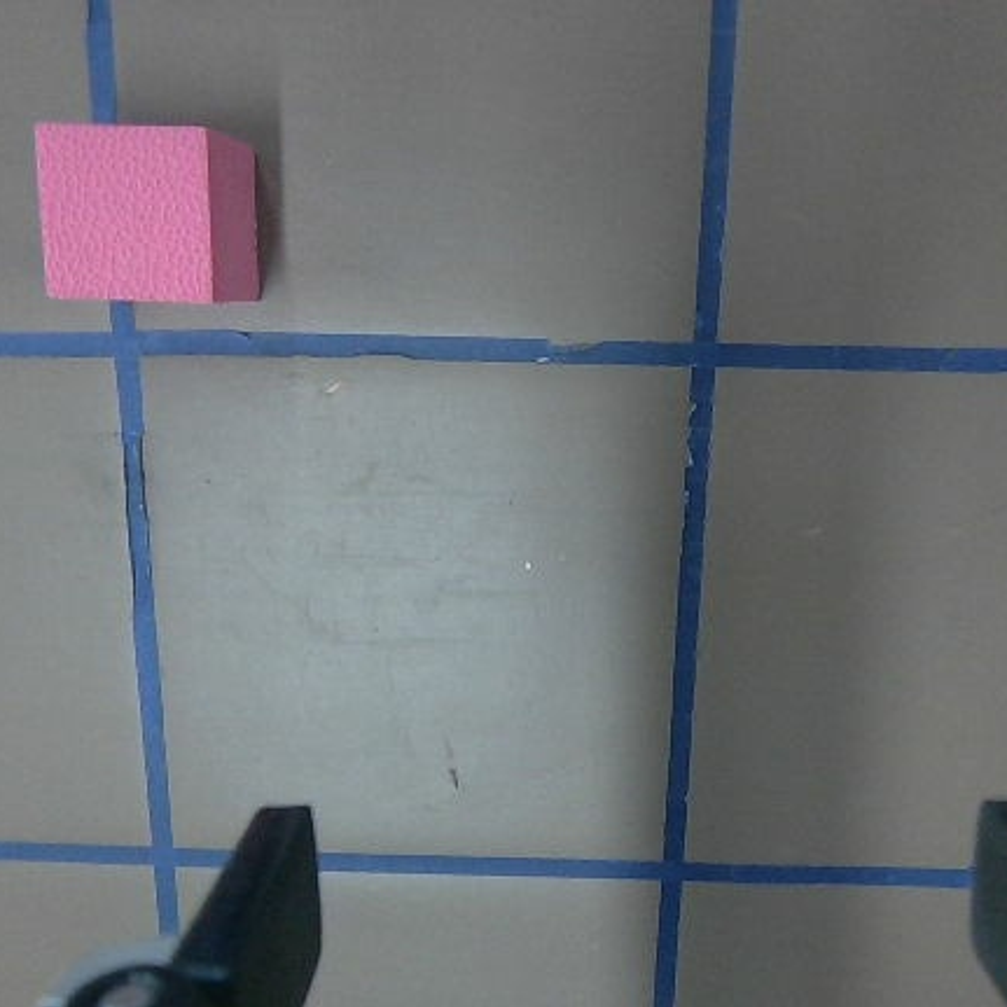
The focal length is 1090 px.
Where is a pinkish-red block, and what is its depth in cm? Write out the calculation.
Pixel: (143, 204)
Endpoints: (40, 213), (253, 213)
Span in pixels = 253 - 40 = 213 px
Physical span ~ 7.5 cm
Depth = focal length * physical span / span in pixels = 1090 * 7.5 / 213 = 38.4 cm
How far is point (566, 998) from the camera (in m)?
0.53
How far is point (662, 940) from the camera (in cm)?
52.2
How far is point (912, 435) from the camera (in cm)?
45.7
